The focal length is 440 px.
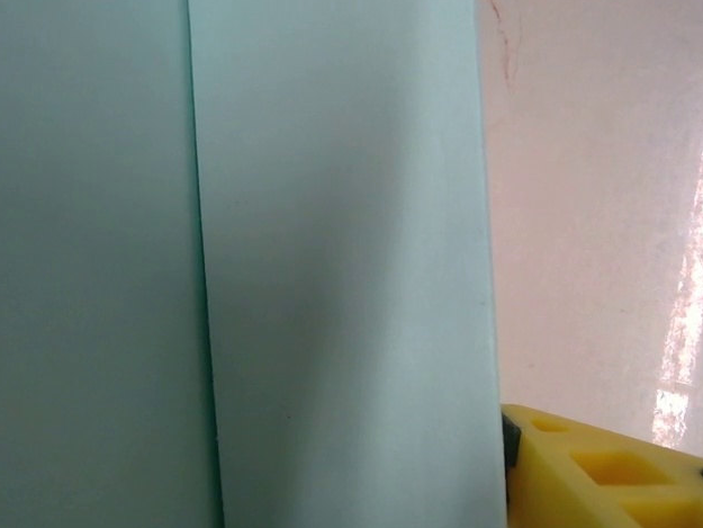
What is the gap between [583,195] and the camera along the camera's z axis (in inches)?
5.80

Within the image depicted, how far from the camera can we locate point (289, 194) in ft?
0.20

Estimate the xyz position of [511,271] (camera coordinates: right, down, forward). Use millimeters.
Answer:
(55, 3, 153)

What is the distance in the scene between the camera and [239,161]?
0.06 metres

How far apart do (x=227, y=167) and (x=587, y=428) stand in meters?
0.07

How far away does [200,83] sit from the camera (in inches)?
2.41

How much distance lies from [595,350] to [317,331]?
12.6 centimetres

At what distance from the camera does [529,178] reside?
15.1cm

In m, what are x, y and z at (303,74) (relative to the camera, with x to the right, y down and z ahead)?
(-0.007, -0.026, 0.060)

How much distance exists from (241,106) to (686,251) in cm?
14.9

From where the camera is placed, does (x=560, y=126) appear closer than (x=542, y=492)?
No

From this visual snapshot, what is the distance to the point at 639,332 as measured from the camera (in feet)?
0.48

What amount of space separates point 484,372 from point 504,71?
0.420 feet

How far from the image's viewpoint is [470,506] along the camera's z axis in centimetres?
5.8

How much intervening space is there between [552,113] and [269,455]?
14.1cm

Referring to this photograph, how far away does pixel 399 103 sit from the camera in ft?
0.19

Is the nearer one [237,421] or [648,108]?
[237,421]

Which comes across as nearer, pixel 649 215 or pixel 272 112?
pixel 272 112

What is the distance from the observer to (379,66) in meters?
0.06

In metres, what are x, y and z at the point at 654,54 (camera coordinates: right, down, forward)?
(0.098, -0.068, 0.142)

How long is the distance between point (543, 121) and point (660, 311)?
0.07m
